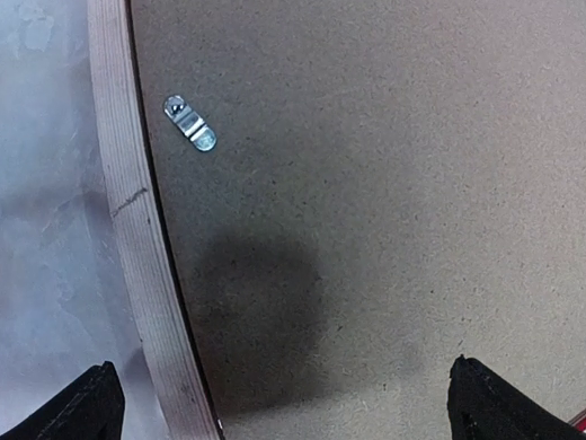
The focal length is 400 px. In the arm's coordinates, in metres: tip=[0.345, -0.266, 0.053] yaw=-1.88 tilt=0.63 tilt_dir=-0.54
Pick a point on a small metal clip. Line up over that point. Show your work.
Small metal clip: pixel (178, 110)
Going straight down, the gripper lands at: (265, 357)
Gap right in the picture ≈ -0.030 m
Gap up in the picture ≈ 0.087 m
Picture right, in the arm's axes = (cos(yaw), sin(yaw)) = (cos(-1.88), sin(-1.88)) = (-0.304, -0.953)
Picture up, in the arm's axes = (-sin(yaw), cos(yaw)) = (0.953, -0.304)
Move = gap right · picture right + gap up · picture up = -0.030 · (-0.304, -0.953) + 0.087 · (0.953, -0.304) = (0.092, 0.002) m
Goal = tip + move = (0.345, -0.266) + (0.092, 0.002) = (0.437, -0.264) m
Distance to move = √(0.092² + 0.002²) = 0.092 m
Lined up before moving (within 0.02 m)? 0.092 ≥ 0.02, so no
